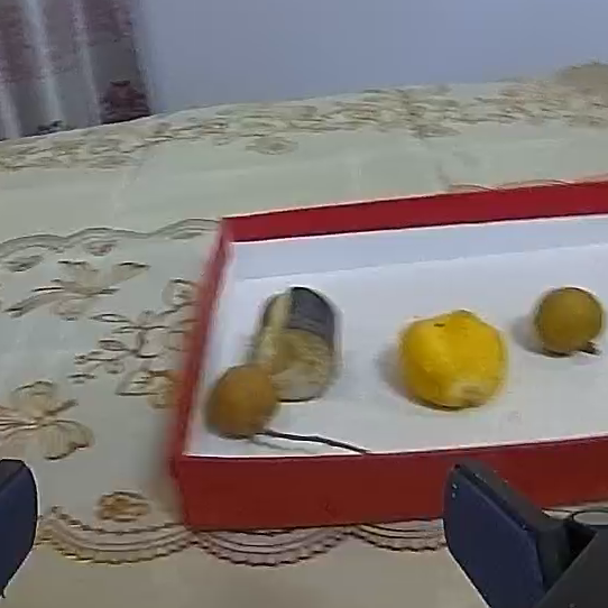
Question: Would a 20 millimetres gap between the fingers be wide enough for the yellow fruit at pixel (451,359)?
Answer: nope

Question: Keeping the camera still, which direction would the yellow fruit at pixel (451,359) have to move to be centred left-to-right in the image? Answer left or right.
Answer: left

